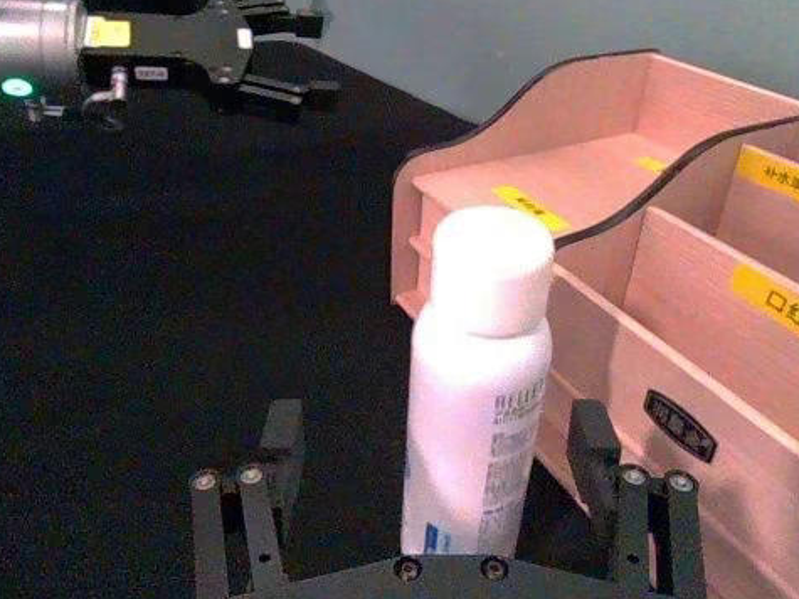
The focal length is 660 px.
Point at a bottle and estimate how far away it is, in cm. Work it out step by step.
Pixel: (483, 340)
Edge pixels: (411, 378), (544, 386)
Apparent size = sqrt((544 - 411)^2 + (386 - 378)^2) = 133 px
Real size ≈ 4.0 cm
Distance = focal length * real size / apparent size = 660 * 4.0 / 133 = 19.8 cm
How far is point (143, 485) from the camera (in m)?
0.280
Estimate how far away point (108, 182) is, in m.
0.525
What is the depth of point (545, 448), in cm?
30.0
